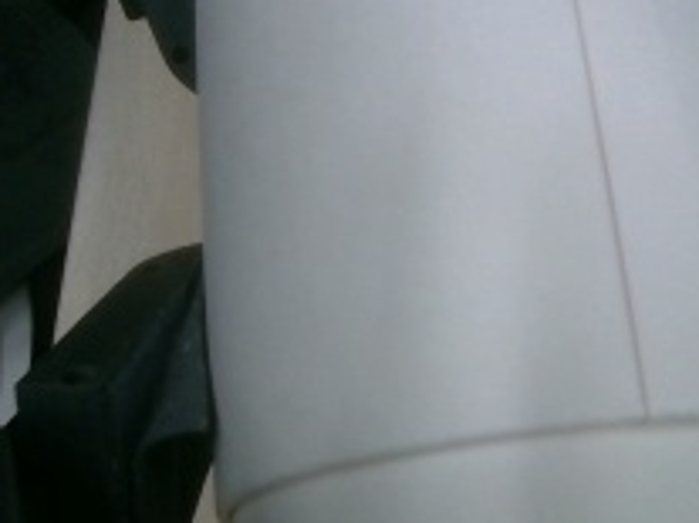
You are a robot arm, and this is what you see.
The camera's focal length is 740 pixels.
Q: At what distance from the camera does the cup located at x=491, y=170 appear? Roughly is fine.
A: 62 millimetres
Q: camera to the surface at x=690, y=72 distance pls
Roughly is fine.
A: 68 millimetres
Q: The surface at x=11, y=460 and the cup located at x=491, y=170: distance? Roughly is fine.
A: 47 millimetres
